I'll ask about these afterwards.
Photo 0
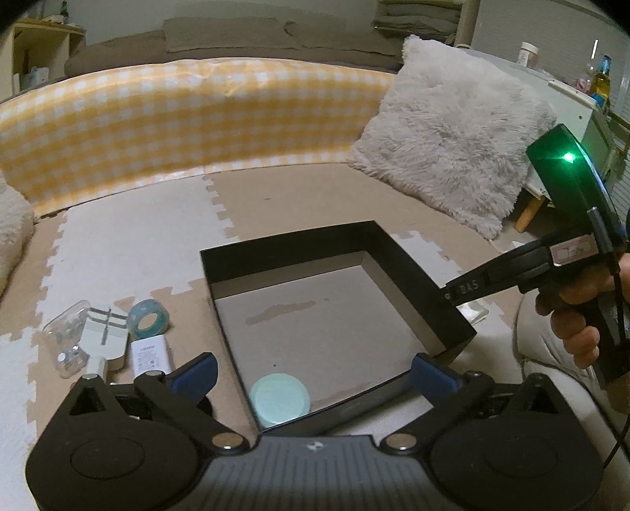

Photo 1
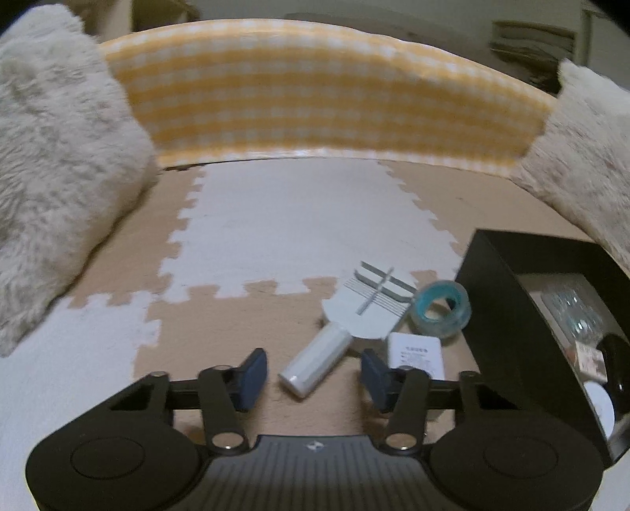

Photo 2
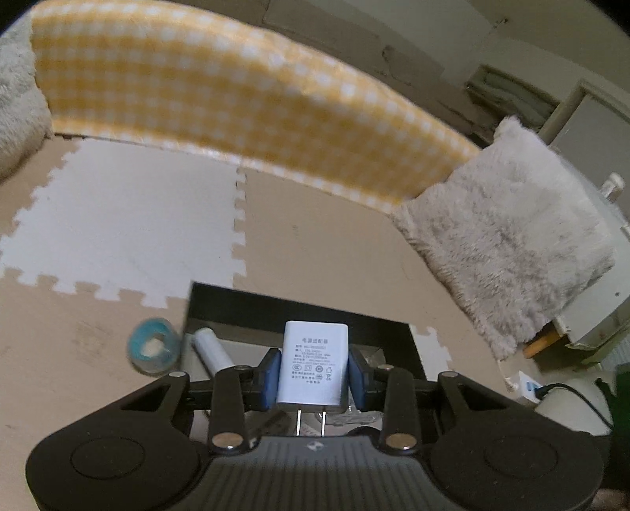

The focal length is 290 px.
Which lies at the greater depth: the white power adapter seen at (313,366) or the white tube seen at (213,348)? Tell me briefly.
The white tube is the more distant one.
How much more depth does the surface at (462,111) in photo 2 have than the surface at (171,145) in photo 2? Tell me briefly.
Around 107.6 centimeters, I think.
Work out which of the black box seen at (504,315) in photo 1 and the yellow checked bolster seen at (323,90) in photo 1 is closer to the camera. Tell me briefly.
The closer one is the black box.
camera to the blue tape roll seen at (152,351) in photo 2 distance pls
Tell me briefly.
I'd say 21.1 centimeters.
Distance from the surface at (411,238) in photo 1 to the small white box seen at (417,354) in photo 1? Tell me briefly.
Approximately 16.3 centimeters.
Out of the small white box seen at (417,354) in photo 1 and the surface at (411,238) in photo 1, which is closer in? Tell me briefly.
Looks like the small white box seen at (417,354) in photo 1.
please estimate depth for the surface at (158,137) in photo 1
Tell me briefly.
I'd estimate 37.2 centimeters.
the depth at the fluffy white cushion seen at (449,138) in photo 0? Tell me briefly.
I'd estimate 45.3 centimeters.
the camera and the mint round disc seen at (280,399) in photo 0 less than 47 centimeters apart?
Yes.
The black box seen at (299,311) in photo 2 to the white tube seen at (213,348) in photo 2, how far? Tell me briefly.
7.5 centimeters
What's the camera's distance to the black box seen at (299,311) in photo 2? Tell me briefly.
Looks like 23.2 centimeters.
